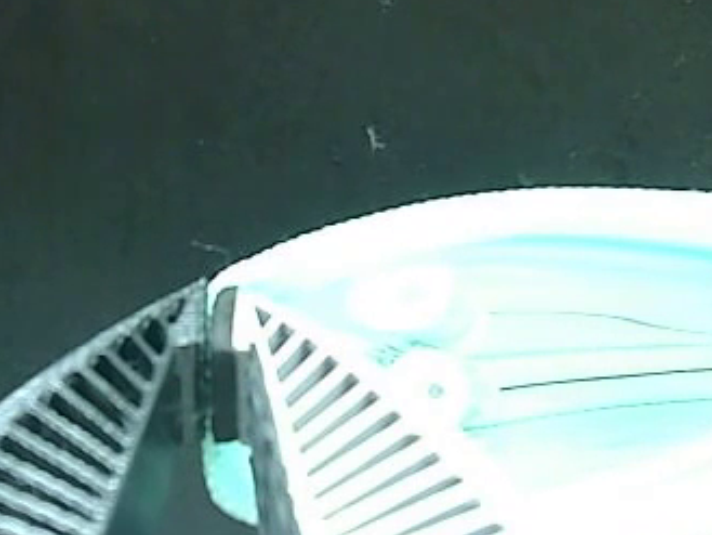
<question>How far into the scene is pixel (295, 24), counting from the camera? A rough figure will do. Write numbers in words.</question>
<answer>twenty-nine centimetres</answer>
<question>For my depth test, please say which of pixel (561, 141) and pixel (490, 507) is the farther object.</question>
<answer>pixel (561, 141)</answer>
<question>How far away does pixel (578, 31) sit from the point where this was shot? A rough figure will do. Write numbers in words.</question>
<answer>twenty-nine centimetres</answer>
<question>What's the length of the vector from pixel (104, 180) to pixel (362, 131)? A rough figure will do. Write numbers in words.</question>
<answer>eight centimetres</answer>
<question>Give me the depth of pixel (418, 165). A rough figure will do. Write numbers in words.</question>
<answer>twenty-nine centimetres</answer>
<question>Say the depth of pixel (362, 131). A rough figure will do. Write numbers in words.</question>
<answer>twenty-nine centimetres</answer>
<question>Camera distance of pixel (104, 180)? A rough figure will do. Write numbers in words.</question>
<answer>twenty-nine centimetres</answer>
